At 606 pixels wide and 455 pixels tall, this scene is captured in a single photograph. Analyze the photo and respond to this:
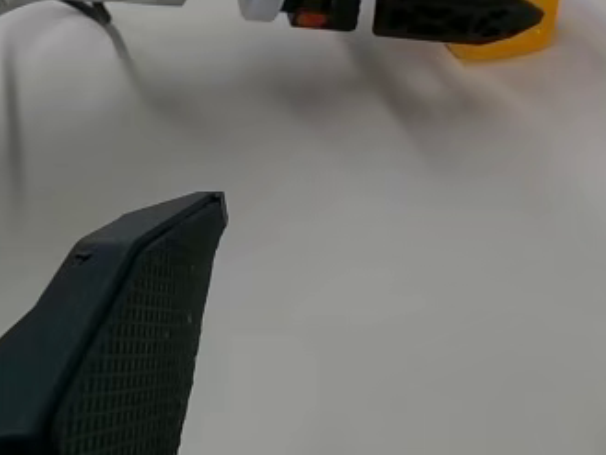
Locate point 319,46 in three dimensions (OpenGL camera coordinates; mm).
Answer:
(7, 88, -349)

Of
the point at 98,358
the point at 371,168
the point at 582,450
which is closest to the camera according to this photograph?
the point at 98,358

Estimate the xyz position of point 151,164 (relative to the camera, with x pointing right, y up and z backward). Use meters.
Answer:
(-0.061, 0.026, -0.300)

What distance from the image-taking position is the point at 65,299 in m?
0.07

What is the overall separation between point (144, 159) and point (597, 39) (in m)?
0.23

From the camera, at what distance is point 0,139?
0.31 m

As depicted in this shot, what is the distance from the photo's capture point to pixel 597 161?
29.5 centimetres

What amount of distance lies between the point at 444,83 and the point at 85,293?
280 millimetres

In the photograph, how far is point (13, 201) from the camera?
292 mm

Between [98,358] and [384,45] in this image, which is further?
[384,45]

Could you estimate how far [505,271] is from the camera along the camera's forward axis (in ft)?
0.85

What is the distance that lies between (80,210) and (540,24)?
0.22 meters

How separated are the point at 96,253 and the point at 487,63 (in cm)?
29.5

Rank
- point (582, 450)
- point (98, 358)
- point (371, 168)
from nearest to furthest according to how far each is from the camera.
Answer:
point (98, 358), point (582, 450), point (371, 168)

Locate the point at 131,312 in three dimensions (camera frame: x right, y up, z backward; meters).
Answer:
(-0.017, -0.008, -0.074)

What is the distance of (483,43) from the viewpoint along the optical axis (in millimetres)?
303

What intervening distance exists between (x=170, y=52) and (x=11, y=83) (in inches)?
2.77

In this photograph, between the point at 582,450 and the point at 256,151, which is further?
the point at 256,151

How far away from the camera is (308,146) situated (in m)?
0.30

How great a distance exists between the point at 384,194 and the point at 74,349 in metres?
0.23

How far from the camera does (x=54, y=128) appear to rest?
0.32m

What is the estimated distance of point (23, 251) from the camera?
27.6 centimetres

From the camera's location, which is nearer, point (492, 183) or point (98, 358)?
point (98, 358)
